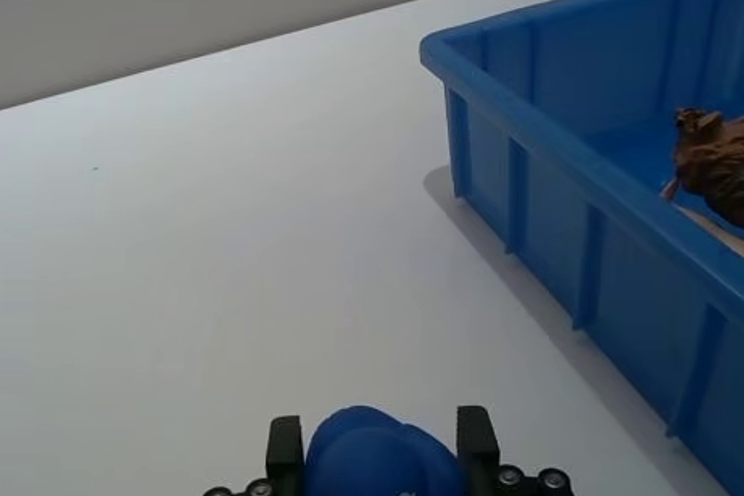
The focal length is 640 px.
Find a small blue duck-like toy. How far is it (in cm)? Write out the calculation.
Location: (384, 487)
Opposite edges: (305, 490), (462, 490)
Apparent size = 462 - 305 = 157 px
Physical size: about 3.8 cm
Depth = focal length * physical size / apparent size = 640 * 3.8 / 157 = 15.5 cm
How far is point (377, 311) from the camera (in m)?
0.24
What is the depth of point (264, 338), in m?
0.24
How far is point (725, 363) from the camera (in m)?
0.15
